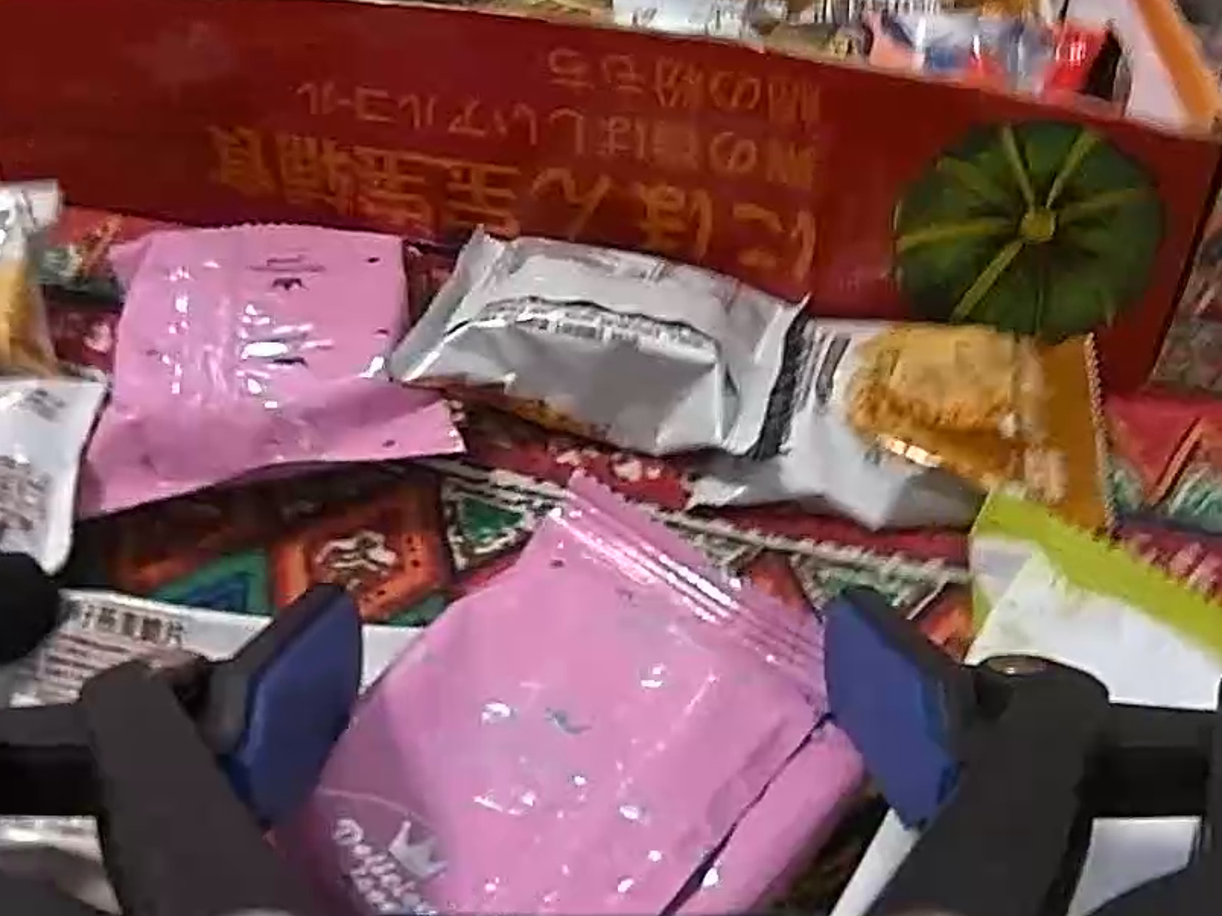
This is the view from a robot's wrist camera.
Question: How long is the silver packet located at <639, 352> in actual size? Round it.
Answer: about 7 centimetres

Question: Estimate the true distance between the silver packet located at <639, 352> and the box located at <851, 187>. Round it.
Answer: about 6 centimetres

Question: Tell me the distance between the camera and the silver packet located at <639, 352>. Round it.
Answer: about 21 centimetres

